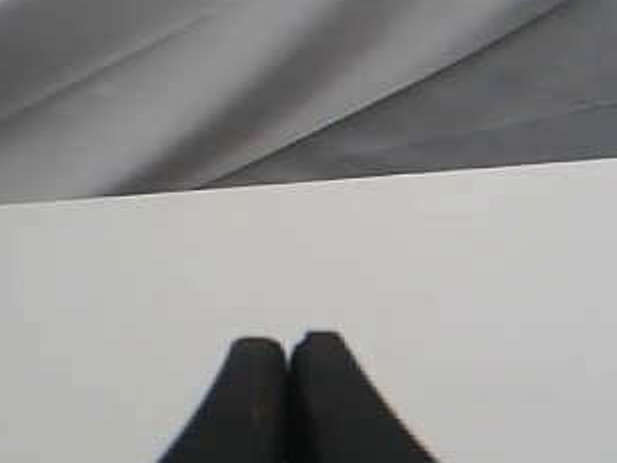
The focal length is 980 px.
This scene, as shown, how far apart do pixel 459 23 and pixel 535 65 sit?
0.346ft

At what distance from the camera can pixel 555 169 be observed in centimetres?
61.7

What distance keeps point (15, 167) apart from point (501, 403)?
878mm

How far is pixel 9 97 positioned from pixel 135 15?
0.588 ft

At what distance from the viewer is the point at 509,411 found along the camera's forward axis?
0.423 metres

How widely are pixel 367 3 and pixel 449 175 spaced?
0.537 metres

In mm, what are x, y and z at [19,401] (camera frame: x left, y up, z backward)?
(140, -82, -480)

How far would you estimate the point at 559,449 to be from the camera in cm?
39.7

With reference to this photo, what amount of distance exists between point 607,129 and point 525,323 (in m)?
0.770

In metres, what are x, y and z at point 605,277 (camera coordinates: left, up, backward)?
(-0.149, -0.023, -0.504)

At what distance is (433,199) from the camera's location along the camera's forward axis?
23.83 inches

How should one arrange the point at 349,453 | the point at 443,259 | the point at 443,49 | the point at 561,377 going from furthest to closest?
1. the point at 443,49
2. the point at 443,259
3. the point at 561,377
4. the point at 349,453

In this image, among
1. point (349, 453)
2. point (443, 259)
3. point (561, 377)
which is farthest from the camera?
point (443, 259)

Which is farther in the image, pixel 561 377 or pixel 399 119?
pixel 399 119

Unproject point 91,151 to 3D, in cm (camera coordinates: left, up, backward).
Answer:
(26.2, 9.6, -117.5)

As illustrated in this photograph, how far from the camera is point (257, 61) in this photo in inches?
44.95

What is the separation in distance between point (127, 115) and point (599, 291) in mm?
775

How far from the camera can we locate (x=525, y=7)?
1.117 metres

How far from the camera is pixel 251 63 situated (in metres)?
1.142

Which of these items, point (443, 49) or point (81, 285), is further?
point (443, 49)

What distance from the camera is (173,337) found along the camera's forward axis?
51.2cm

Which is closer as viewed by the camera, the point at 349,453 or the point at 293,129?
the point at 349,453

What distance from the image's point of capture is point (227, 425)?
9.2 cm
